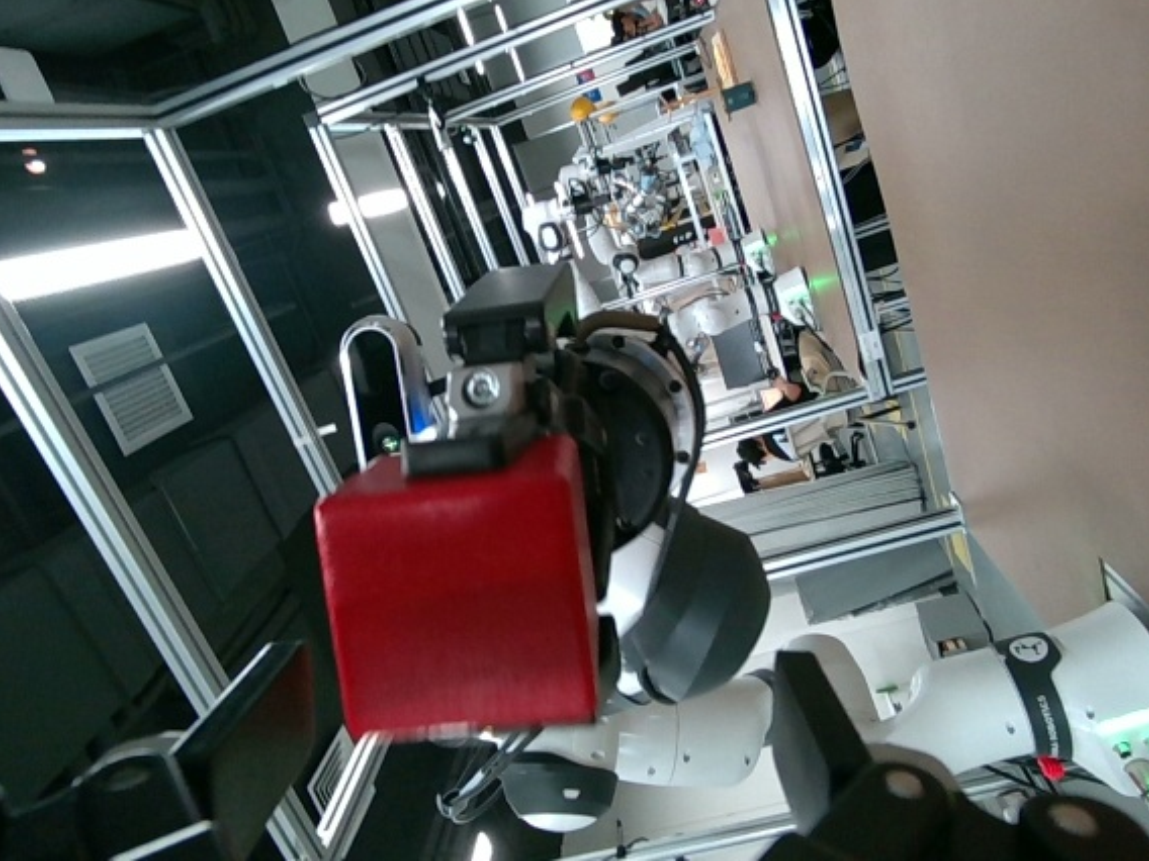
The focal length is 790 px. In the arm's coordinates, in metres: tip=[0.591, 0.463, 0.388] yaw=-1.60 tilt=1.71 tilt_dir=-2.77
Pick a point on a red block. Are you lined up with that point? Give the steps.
Red block: pixel (464, 589)
Going straight down, the gripper lands at: (605, 649)
Offset right in the image ≈ -0.053 m
Offset up in the image ≈ 0.030 m
Image right, in the arm's axes = (cos(yaw), sin(yaw)) = (cos(-1.60), sin(-1.60)) = (-0.029, -1.000)
Image up, in the arm's axes = (-sin(yaw), cos(yaw)) = (1.000, -0.029)
Move = offset right · image right + offset up · image up = -0.053 · (-0.029, -1.000) + 0.030 · (1.000, -0.029) = (0.032, 0.052) m
Goal = tip + move = (0.591, 0.463) + (0.032, 0.052) = (0.623, 0.515) m
Length of the move = √(0.032² + 0.052²) = 0.061 m
Lined up (within 0.02 m)? 0.061 ≥ 0.02, so no
